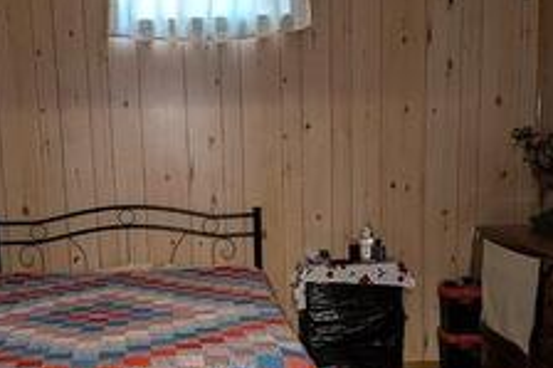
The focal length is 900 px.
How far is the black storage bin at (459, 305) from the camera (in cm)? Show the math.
Edges: (459, 278), (459, 334)
Actual size ≈ 29.8 cm
Size in the image = 334 − 278 = 56 px
Distance from the camera = focal length × actual size ÷ size in the image = 900 × 29.8 ÷ 56 = 478.9 cm
